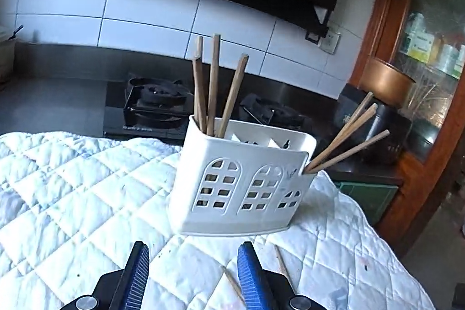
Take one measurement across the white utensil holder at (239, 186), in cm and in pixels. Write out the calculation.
True span ≈ 15.6 cm
Edges: (234, 235), (253, 123)
Apparent span = √((253 - 234)² + (235 - 123)²) = 114 px
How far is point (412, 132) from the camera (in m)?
0.96
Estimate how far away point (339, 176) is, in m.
0.78
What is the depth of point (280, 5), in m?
0.89
